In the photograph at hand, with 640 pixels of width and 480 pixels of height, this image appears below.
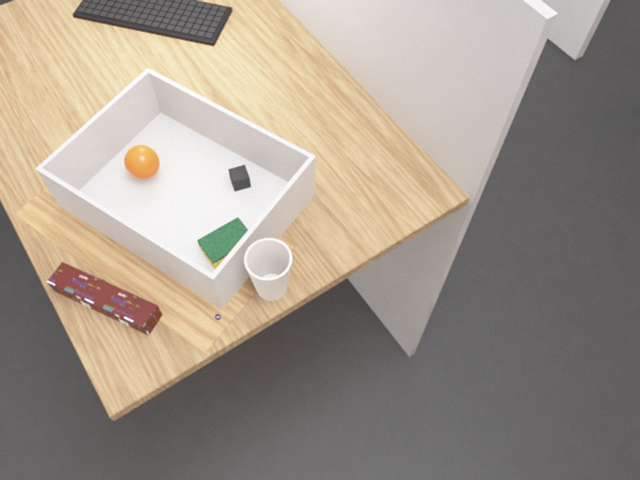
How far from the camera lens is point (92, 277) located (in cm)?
106.3

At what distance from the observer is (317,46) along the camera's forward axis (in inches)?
56.04

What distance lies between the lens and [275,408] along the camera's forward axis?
6.239 feet

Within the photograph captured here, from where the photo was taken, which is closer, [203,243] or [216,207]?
[203,243]

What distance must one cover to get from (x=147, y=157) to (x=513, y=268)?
1449 mm

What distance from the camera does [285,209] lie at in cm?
110.6

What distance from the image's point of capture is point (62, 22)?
4.771ft

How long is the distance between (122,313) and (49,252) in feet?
0.741

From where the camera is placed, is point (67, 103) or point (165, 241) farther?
point (67, 103)

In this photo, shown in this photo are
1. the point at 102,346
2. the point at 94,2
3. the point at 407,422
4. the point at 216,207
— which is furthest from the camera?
the point at 407,422

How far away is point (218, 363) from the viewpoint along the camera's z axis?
1.973 m

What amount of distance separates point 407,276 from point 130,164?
32.60 inches

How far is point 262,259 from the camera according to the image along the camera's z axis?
1069 millimetres

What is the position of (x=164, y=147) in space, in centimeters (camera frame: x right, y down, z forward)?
(-32.2, -19.2, 125.9)

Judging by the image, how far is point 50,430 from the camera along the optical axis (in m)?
1.859

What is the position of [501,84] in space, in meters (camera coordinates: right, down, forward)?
(0.290, -0.248, 0.970)

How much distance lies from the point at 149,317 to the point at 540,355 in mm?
1428
